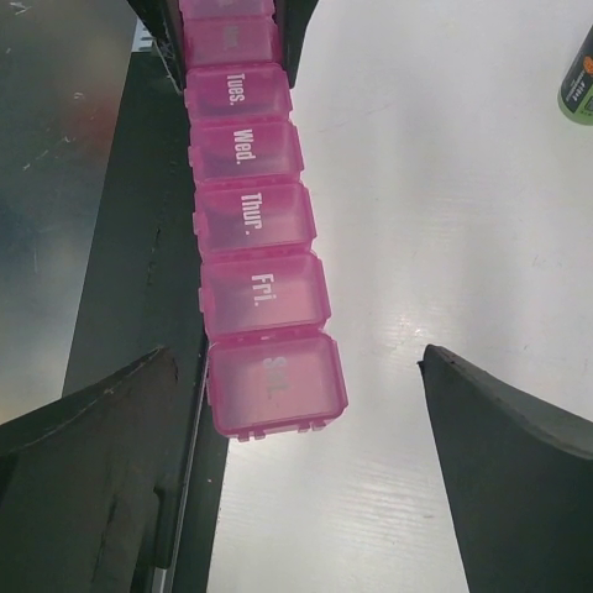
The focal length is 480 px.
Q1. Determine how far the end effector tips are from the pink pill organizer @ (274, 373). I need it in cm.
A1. 1.2 cm

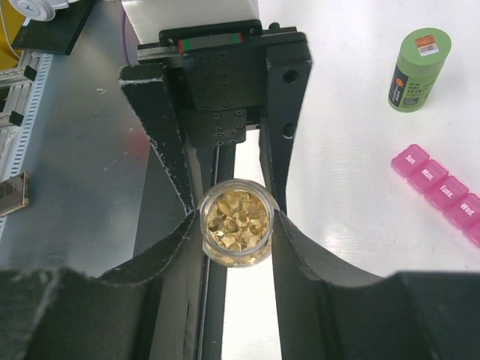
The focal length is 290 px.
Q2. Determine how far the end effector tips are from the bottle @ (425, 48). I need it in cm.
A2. 31.6 cm

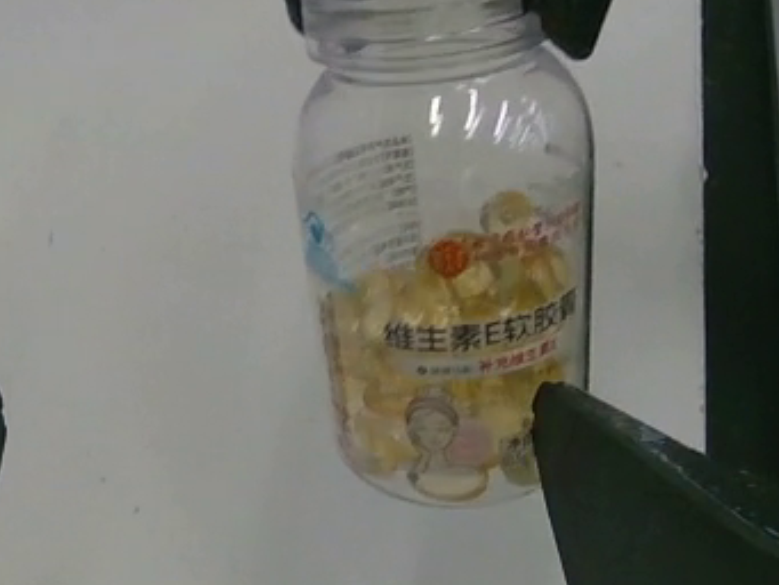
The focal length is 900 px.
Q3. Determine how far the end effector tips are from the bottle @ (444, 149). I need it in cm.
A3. 5.0 cm

